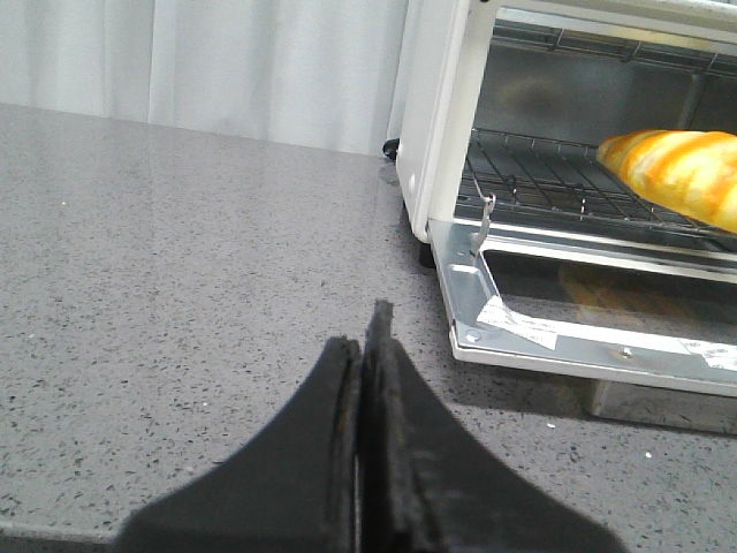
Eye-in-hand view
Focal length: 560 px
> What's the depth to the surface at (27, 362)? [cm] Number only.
26
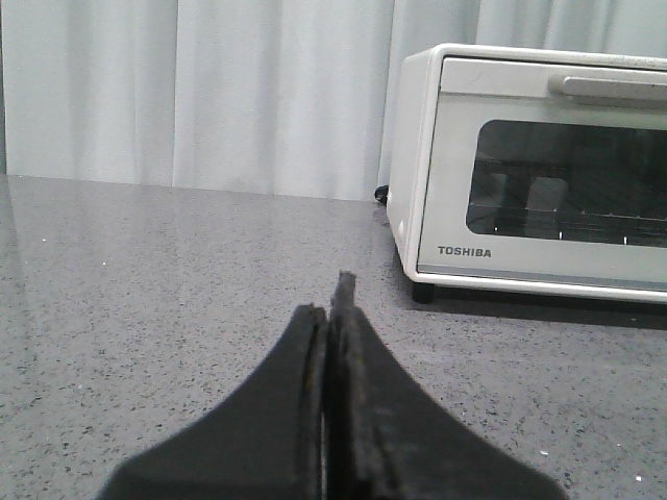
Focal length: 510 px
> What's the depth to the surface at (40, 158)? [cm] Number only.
79
